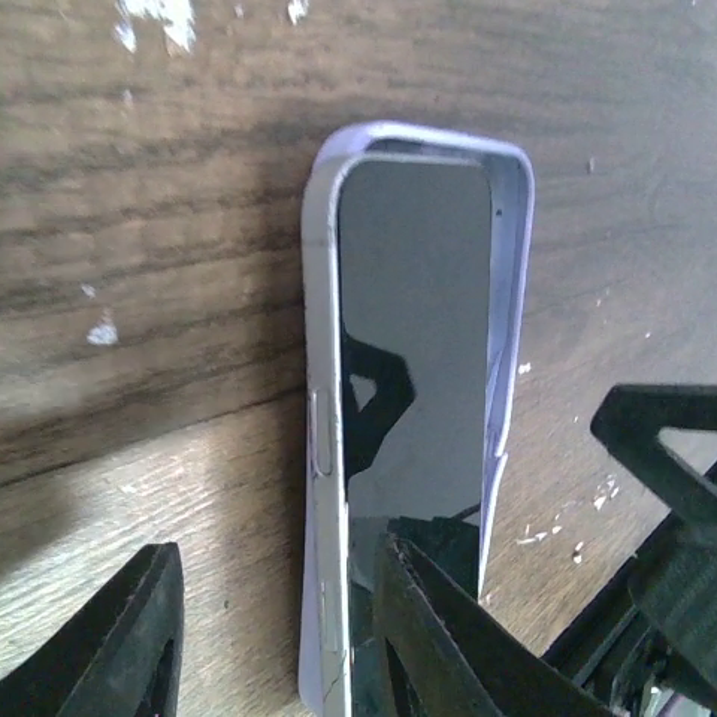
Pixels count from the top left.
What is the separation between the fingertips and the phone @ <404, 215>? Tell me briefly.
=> The phone @ <404, 215> sits 7.2 centimeters from the gripper's fingertips.
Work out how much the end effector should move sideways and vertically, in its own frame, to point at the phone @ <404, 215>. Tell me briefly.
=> Go 2.5 centimeters right and 4.9 centimeters up.
